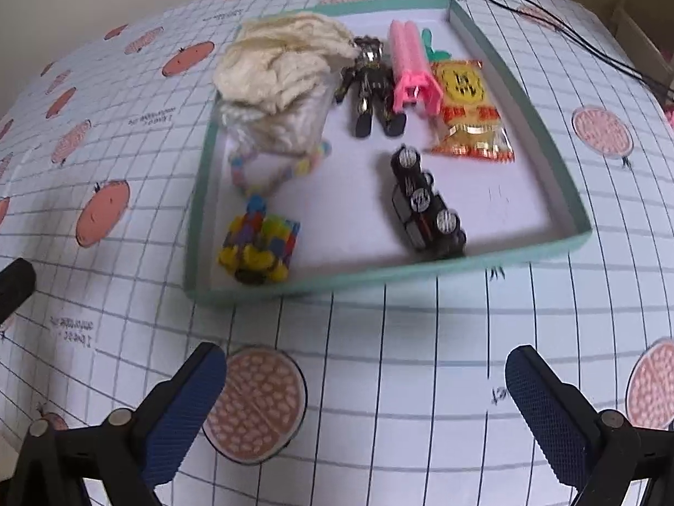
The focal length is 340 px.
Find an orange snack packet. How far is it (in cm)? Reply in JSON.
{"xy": [471, 126], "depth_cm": 20.2}
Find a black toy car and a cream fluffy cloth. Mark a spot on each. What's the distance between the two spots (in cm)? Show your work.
Black toy car: pixel (431, 224), depth ≈ 16.7 cm
Cream fluffy cloth: pixel (279, 59), depth ≈ 19.5 cm
Difference across the image ≈ 14.5 cm
Depth difference = 19.5 - 16.7 = 2.8 cm
Straight-line distance = √(difference across the image² + depth difference²) = √(14.5² + 2.8²) = 14.8 cm
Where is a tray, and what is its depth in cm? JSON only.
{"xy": [520, 210], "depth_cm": 20.1}
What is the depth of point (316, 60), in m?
0.200
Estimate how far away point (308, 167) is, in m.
0.192
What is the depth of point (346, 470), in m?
0.148
